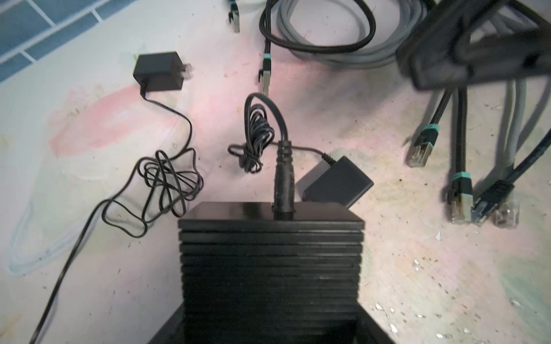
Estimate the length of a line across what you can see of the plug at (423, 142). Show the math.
Real size ~ 4.5 cm
Endpoints: (414, 167), (432, 123)
Apparent size = sqrt((432 - 414)**2 + (167 - 123)**2) = 48 px
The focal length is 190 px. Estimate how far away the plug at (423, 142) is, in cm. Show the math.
Depth = focal length * real size / apparent size = 190 * 4.5 / 48 = 17.8 cm
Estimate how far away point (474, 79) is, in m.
0.069
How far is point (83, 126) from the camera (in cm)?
25.0
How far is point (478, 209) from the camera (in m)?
0.160
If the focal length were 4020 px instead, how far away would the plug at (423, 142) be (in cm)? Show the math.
Depth = focal length * real size / apparent size = 4020 * 4.5 / 48 = 376.9 cm
